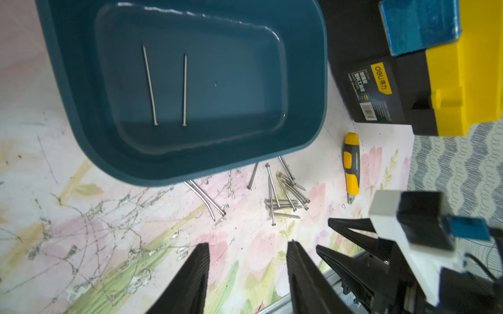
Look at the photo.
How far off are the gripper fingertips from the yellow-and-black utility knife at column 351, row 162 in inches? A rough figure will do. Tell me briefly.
Estimated at 13 inches.
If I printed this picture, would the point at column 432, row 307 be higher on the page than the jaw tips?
No.
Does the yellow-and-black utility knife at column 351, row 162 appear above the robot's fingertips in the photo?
Yes.
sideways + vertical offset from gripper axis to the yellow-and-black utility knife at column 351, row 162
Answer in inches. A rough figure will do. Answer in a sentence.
It's 8 inches to the right and 4 inches down.
